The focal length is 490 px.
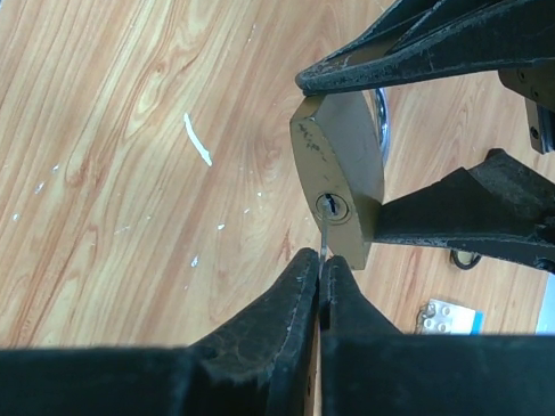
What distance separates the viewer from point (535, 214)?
17.3 cm

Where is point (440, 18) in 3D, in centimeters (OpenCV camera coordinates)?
(5.3, -6.2, 15.4)

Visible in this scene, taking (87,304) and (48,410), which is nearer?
(48,410)

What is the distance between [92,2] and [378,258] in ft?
0.919

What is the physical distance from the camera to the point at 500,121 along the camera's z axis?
529mm

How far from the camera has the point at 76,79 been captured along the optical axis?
0.819 ft

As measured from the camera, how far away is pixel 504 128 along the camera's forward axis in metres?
0.536

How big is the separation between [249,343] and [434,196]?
0.479 feet

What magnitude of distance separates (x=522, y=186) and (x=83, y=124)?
0.681 feet

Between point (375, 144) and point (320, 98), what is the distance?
44 millimetres

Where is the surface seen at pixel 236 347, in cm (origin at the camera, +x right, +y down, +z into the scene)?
(-0.6, 2.2, 7.9)

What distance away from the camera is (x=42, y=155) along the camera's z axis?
0.801 feet

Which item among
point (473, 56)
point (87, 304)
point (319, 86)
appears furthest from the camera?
point (87, 304)

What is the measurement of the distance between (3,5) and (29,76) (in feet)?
0.101

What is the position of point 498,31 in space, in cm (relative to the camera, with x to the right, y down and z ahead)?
(5.9, -4.8, 12.4)

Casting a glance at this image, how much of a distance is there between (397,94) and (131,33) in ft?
0.747

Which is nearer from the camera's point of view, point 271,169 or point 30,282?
point 30,282

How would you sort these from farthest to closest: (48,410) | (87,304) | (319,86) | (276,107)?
(276,107)
(87,304)
(319,86)
(48,410)

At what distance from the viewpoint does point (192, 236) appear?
0.298m

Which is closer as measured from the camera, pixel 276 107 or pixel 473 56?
pixel 473 56

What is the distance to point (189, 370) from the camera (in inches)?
1.57

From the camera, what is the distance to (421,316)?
1.512 feet

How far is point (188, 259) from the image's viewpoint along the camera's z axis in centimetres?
29.8
